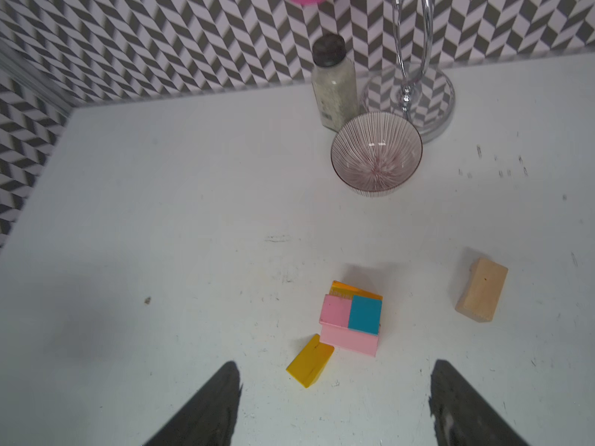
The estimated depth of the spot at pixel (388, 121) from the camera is 0.313 m.
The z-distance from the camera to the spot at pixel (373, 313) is 0.219 m.
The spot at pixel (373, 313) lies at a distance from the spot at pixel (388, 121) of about 0.227 m.
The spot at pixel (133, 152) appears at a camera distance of 0.526 m.
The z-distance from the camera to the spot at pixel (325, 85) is 0.330 m.
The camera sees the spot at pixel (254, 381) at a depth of 0.299 m.
